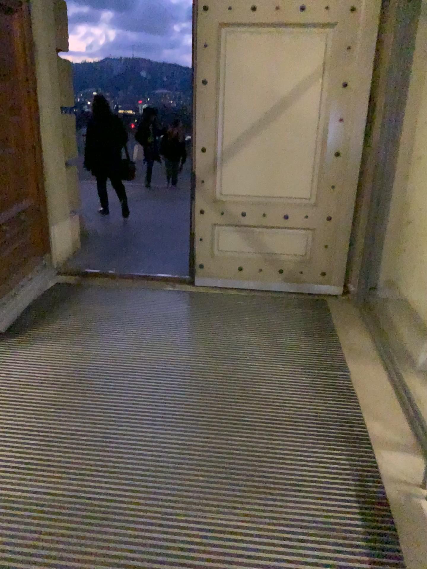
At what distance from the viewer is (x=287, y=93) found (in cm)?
382

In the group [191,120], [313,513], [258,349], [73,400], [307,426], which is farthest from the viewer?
[191,120]

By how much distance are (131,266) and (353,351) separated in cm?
234

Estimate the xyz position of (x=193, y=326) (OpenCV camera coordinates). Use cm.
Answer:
(-15, 37, 363)

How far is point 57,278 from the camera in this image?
4.46 metres

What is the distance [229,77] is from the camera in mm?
3850

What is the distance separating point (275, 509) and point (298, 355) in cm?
139

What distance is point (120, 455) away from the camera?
226cm

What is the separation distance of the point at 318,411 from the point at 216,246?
2050 millimetres

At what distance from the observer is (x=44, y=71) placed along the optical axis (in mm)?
4191

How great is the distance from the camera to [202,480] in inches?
83.5

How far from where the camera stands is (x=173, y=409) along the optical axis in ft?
8.65

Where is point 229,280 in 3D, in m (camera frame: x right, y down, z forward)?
(0.15, 0.02, 4.40)

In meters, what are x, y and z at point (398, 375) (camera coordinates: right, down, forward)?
(1.17, 0.61, 2.98)

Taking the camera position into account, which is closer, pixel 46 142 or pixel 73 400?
pixel 73 400

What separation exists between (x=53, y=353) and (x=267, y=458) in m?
1.65

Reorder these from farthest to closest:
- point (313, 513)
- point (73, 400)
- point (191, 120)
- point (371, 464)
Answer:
point (191, 120), point (73, 400), point (371, 464), point (313, 513)

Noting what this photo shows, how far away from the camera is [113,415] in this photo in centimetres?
256

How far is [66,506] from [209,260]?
2.72 m

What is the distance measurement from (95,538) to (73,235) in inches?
142

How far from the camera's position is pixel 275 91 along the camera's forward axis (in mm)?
3822

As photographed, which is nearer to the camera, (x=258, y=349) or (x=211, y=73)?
(x=258, y=349)

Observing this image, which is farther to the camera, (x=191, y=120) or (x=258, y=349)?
(x=191, y=120)
